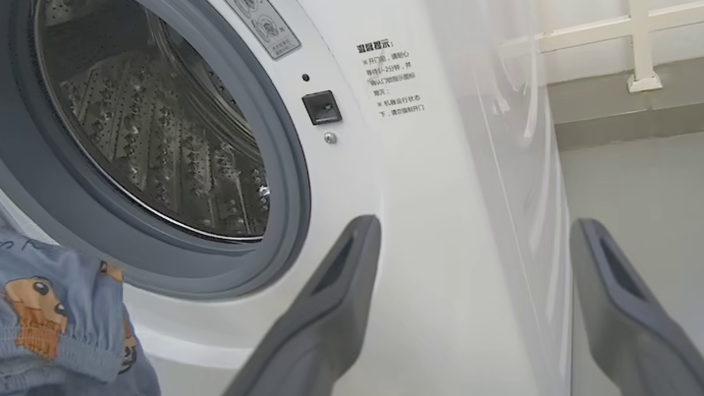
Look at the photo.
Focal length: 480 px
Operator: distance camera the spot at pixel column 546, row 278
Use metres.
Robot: 0.455 metres
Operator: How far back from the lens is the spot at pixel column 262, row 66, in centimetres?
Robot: 32.1 centimetres
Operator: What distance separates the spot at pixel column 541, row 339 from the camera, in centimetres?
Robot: 40.2 centimetres
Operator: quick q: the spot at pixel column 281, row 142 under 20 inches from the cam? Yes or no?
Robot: yes
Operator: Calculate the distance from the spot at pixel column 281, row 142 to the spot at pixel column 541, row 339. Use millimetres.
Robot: 268 millimetres
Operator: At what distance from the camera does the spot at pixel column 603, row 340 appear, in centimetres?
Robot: 8.0 centimetres
